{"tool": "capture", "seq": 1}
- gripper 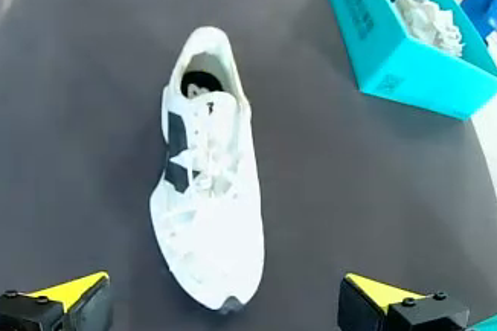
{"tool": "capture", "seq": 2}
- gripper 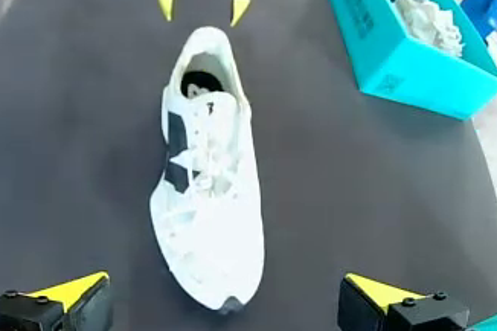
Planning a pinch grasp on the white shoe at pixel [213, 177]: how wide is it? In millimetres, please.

That'd be about 92mm.

